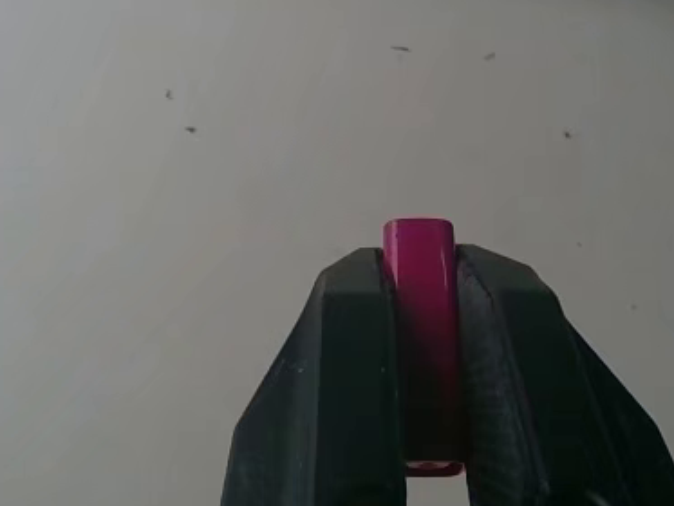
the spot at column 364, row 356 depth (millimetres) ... 70
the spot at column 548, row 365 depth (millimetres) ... 69
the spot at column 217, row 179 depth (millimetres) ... 205
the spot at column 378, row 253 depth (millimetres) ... 94
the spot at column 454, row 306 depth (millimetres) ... 87
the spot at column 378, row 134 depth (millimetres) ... 219
